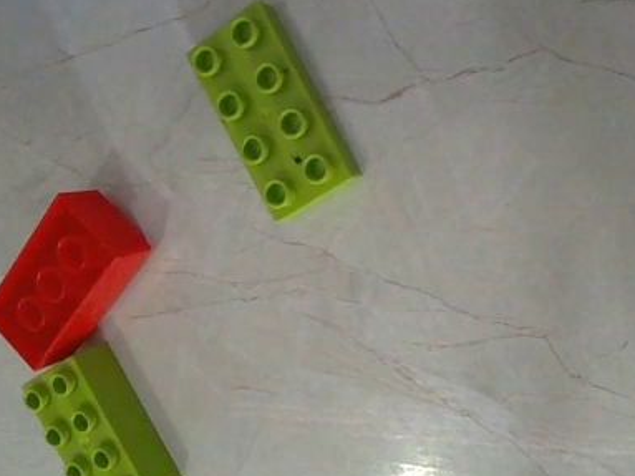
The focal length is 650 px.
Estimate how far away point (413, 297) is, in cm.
21.6
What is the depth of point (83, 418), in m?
0.246
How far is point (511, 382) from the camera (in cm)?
21.2
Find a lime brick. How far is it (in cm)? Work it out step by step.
Location: (247, 65)
Endpoints: (225, 25), (318, 197)
Size in the image = sqrt((318 - 225)^2 + (197 - 25)^2) = 196 px
Physical size ≈ 6.1 cm
Distance = focal length * physical size / size in the image = 650 * 6.1 / 196 = 20.2 cm
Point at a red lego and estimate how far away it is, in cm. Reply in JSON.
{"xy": [85, 251], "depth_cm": 22.7}
